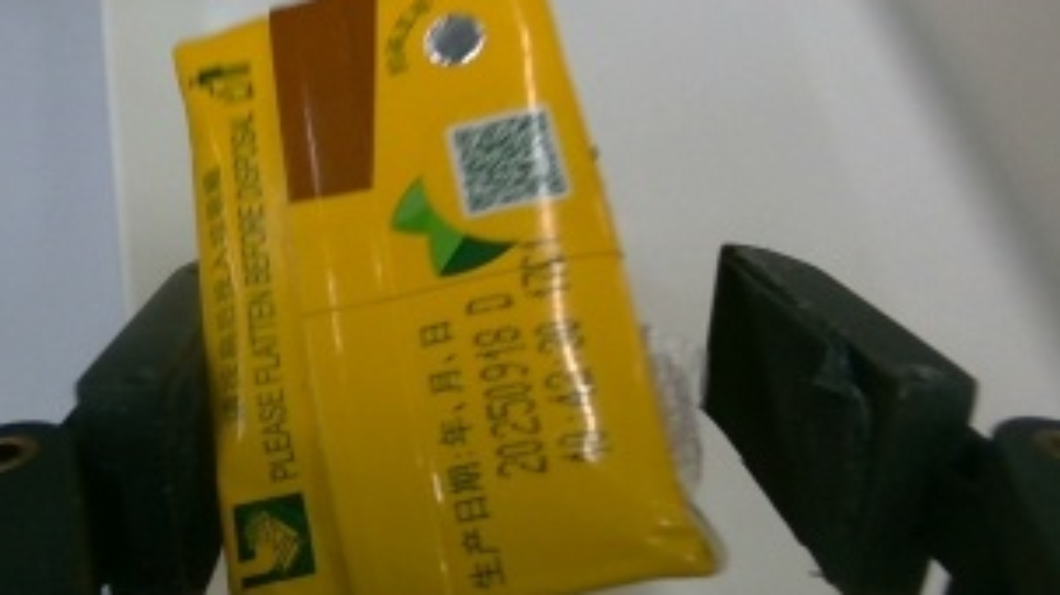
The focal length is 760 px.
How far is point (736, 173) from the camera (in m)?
0.18
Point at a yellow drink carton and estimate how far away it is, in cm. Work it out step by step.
Pixel: (432, 292)
Edge pixels: (215, 375), (620, 252)
Size in the image = √((620 - 215)² + (375 - 252)²) = 423 px
Physical size ≈ 3.6 cm
Distance = focal length · physical size / size in the image = 760 · 3.6 / 423 = 6.5 cm
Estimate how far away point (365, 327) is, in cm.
6.9
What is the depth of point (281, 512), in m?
0.07
